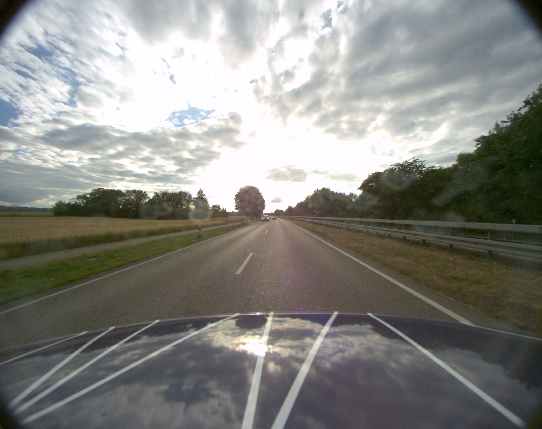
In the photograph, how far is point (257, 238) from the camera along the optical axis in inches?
552

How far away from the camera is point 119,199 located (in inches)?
2308

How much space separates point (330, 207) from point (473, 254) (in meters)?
54.1

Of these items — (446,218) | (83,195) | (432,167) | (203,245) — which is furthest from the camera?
(83,195)

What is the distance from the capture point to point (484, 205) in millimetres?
17527

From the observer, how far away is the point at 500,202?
55.4 ft

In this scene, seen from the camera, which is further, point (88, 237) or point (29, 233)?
point (29, 233)

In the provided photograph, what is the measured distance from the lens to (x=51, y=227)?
21.8 m

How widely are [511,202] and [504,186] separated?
3.36 metres

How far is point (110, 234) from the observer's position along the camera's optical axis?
55.1 feet

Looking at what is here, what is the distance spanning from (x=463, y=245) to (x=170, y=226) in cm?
3162

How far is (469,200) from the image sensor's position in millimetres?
18794

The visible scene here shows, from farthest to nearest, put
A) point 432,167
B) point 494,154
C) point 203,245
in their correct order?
point 432,167, point 494,154, point 203,245

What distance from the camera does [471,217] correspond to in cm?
1805

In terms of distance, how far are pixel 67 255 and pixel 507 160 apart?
2898cm

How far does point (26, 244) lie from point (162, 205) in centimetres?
6143

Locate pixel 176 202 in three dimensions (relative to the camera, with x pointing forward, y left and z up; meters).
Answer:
(69.85, 35.09, 5.34)

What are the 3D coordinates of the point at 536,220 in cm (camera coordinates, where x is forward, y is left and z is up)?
(1405, -1955, -29)

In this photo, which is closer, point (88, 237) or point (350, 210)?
point (88, 237)

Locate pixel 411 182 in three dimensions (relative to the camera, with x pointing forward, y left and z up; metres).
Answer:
(25.19, -18.50, 4.56)

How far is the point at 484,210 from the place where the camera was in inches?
680

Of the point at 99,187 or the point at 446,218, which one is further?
the point at 99,187

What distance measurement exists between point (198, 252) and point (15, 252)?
10.9 m
